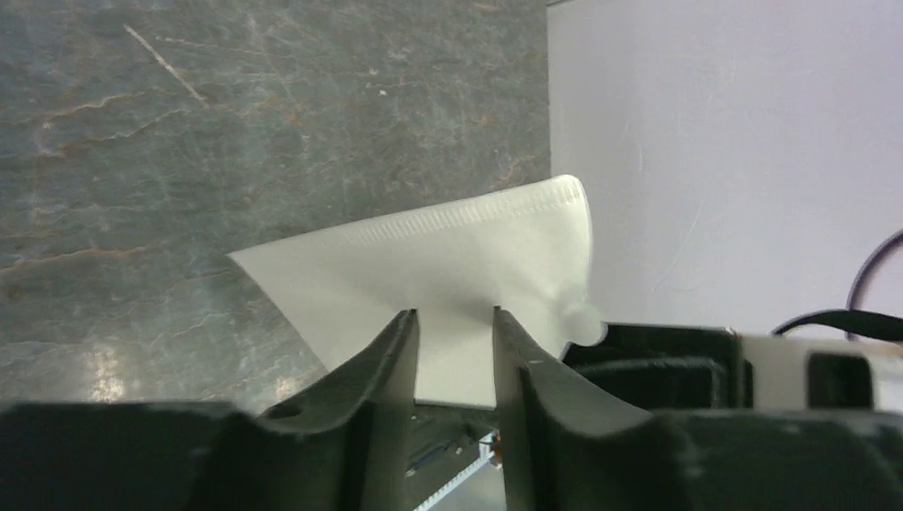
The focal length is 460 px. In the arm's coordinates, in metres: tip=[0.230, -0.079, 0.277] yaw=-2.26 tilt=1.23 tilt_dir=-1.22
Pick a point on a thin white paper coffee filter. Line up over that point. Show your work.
Thin white paper coffee filter: at (449, 260)
Where the gripper would land: (453, 314)
Offset right in the image ≈ -0.007 m
Offset up in the image ≈ 0.018 m
Image right, in the arm's axes = (cos(yaw), sin(yaw)) = (cos(-2.26), sin(-2.26)) = (-0.636, -0.772)
Image up, in the arm's axes = (-sin(yaw), cos(yaw)) = (0.772, -0.636)
Move = offset right * image right + offset up * image up = -0.007 * (-0.636, -0.772) + 0.018 * (0.772, -0.636) = (0.018, -0.006) m
Goal = tip + move = (0.230, -0.079) + (0.018, -0.006) = (0.248, -0.085) m
Length of the move = sqrt(0.018^2 + (-0.006)^2) = 0.019 m
Lined up before the move (within 0.02 m)? 0.019 < 0.02, so yes
